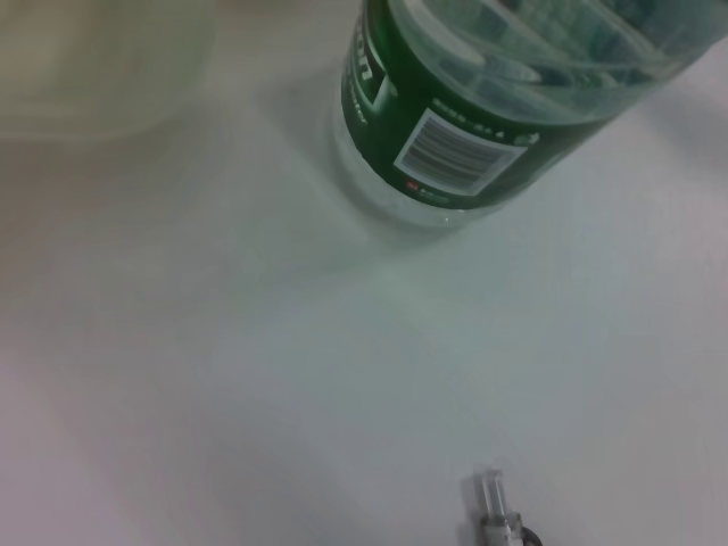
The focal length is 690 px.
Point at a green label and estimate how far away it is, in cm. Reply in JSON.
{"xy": [451, 154], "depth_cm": 14.8}
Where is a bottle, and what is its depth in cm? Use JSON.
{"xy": [466, 96], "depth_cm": 12.7}
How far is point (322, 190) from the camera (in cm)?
20.1
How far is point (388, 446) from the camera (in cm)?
19.1
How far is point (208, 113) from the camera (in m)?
0.200
